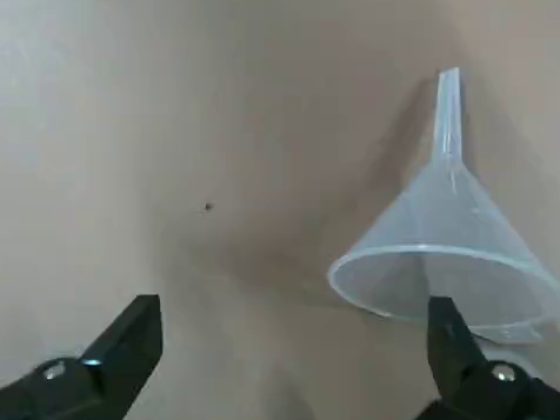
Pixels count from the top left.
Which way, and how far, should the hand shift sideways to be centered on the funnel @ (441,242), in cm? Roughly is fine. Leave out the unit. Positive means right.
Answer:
6
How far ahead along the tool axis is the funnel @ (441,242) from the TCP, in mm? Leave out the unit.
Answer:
37
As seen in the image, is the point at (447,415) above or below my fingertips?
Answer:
below
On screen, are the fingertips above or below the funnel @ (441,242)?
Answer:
below
